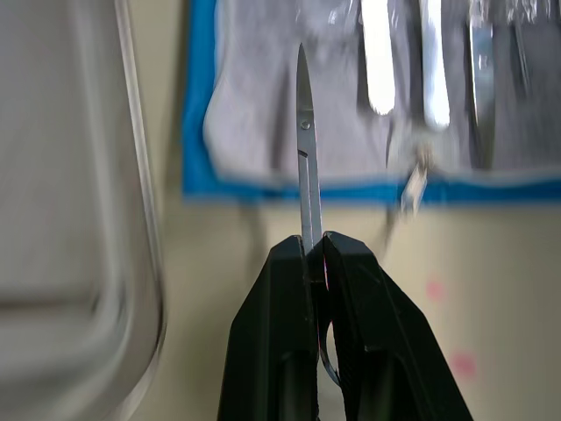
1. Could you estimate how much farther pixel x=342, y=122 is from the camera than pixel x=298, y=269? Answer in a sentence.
How much farther pixel x=342, y=122 is than pixel x=298, y=269 from the camera: 6.3 cm.
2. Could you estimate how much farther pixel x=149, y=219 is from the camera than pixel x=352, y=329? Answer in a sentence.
How much farther pixel x=149, y=219 is than pixel x=352, y=329 from the camera: 7.0 cm.
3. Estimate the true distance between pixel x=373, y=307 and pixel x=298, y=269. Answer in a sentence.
Between pixel x=373, y=307 and pixel x=298, y=269, the distance is 1.8 cm.
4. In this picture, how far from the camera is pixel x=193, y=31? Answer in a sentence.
In this image, the depth of pixel x=193, y=31 is roughly 14.4 cm.
